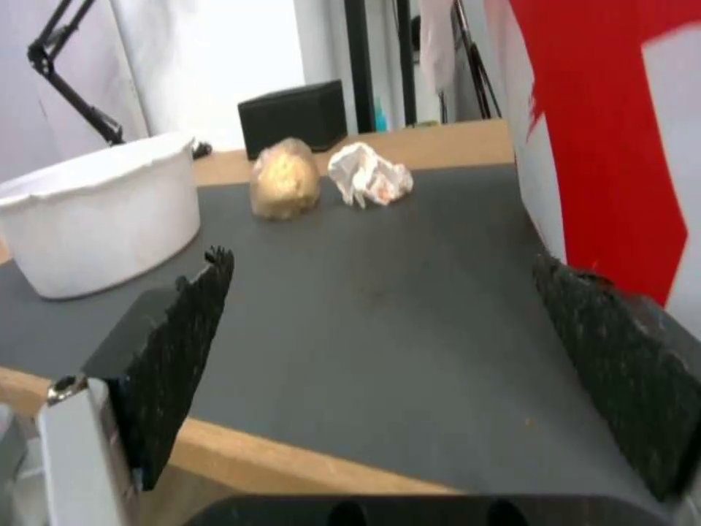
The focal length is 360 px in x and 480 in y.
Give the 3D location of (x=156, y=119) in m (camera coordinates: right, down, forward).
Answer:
(-0.571, -0.313, 1.044)

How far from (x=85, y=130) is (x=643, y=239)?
1363mm

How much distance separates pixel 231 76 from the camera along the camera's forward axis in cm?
89.8

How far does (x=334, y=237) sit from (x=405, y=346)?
0.184 meters

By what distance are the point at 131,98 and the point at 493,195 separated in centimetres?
101.4

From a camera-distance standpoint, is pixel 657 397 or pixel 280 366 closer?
pixel 657 397

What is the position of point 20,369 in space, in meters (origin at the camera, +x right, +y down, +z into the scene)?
(-0.293, 0.072, 0.314)

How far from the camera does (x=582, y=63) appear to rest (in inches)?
5.55

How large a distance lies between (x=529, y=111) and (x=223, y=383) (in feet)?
0.767

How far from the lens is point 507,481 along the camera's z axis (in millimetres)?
165

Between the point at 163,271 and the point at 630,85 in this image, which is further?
the point at 163,271

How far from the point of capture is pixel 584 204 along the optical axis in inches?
6.19

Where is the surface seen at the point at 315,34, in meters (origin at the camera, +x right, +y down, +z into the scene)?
(-0.087, -0.414, 0.865)

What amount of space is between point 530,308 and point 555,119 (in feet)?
0.406

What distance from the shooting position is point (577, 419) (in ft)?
0.589

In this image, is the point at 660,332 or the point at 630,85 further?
the point at 630,85

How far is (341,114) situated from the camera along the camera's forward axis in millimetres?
793

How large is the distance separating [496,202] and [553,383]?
0.233 metres

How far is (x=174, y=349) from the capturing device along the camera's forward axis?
0.290 ft

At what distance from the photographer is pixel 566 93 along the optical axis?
0.497ft

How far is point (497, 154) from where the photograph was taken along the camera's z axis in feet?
1.770

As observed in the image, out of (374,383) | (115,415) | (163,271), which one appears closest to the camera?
(115,415)

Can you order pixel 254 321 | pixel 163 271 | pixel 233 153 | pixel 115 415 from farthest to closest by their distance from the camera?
1. pixel 233 153
2. pixel 163 271
3. pixel 254 321
4. pixel 115 415
